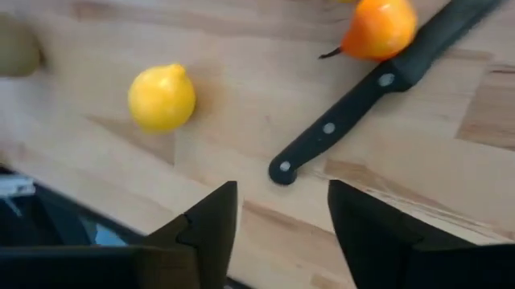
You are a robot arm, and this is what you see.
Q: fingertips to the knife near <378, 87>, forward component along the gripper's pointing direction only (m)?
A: 0.043m
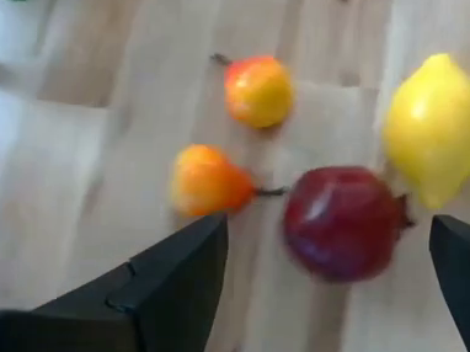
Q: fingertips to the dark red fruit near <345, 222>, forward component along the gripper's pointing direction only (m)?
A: 0.024m
